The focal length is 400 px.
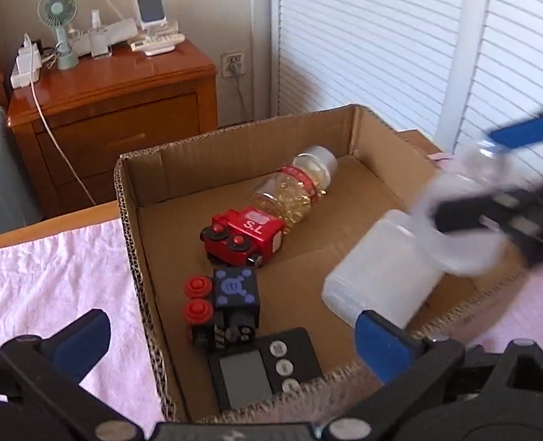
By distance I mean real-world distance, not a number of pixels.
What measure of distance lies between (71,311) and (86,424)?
0.269 m

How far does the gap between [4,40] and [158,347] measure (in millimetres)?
1079

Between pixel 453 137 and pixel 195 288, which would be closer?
pixel 195 288

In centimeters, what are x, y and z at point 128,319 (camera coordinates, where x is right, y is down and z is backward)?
(-11.0, 7.7, -28.8)

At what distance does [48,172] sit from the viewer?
79.3 centimetres

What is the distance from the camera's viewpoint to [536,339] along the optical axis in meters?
0.275

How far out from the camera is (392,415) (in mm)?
65

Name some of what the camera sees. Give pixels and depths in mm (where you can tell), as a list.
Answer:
- black timer (264, 374): 238 mm
- black toy block (222, 305): 245 mm
- box (152, 289)
- red toy engine (243, 235): 299 mm
- small fan (59, 17): 775 mm
- capsule bottle (294, 193): 322 mm

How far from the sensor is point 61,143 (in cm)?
76.4

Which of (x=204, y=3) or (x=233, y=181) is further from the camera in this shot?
(x=204, y=3)

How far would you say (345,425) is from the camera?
63mm

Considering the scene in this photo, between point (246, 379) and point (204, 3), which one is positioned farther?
point (204, 3)

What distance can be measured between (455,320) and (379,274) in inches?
2.50

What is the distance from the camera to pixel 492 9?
490mm

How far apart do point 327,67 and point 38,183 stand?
803mm

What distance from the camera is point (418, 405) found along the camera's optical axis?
70 mm

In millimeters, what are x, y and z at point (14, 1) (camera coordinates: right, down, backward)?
(-680, -601, -791)

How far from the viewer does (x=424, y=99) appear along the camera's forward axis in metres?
0.750
